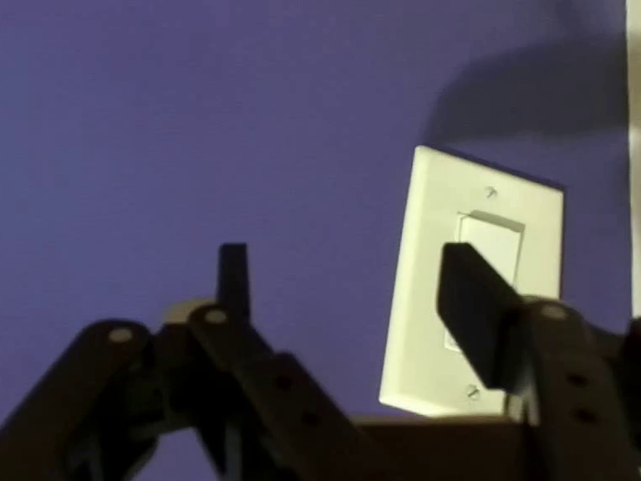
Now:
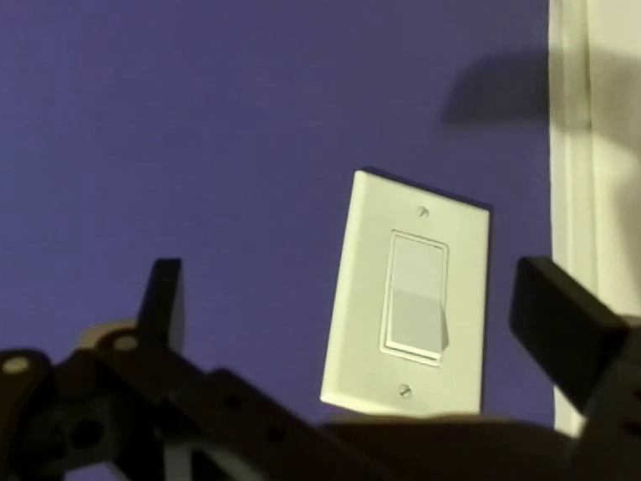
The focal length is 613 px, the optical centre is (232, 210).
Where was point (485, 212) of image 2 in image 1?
[558, 193]
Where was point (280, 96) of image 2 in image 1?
[334, 61]
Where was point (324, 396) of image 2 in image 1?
[384, 398]
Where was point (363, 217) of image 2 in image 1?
[425, 197]
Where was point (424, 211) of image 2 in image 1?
[492, 191]
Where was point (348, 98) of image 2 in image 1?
[409, 64]
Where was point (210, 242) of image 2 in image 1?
[257, 223]
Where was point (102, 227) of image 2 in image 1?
[139, 205]
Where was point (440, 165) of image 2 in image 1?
[509, 140]
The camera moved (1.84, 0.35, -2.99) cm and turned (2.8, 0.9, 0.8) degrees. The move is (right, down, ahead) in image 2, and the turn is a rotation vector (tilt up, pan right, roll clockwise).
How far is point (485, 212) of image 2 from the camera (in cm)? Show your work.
Same point in image 1: (558, 193)
Lens distortion: small
With the camera's turn undone = (558, 193) rotated by (-2.8, -0.9, -0.8) degrees = (546, 219)
Disparity in x = 546 - 485 = 61 px
Pixels from centre = 546 - 232 = 314 px
Depth = (focal length · move right - pixels from centre · move ahead) / disparity = (613 · 1.84 - 314 · (-2.99)) / 61 = (1127.92 - (-938.86)) / 61 = 2066.78 / 61 = 33.9 cm
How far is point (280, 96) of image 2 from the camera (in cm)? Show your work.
Same point in image 1: (334, 61)
Lens distortion: small
With the camera's turn undone = (334, 61) rotated by (-2.8, -0.9, -0.8) degrees = (321, 91)
Disparity in x = 321 - 280 = 41 px
Pixels from centre = 321 - 232 = 89 px
Depth = (focal length · move right - pixels from centre · move ahead) / disparity = (613 · 1.84 - 89 · (-2.99)) / 41 = (1127.92 - (-266.11)) / 41 = 1394.03 / 41 = 34.0 cm
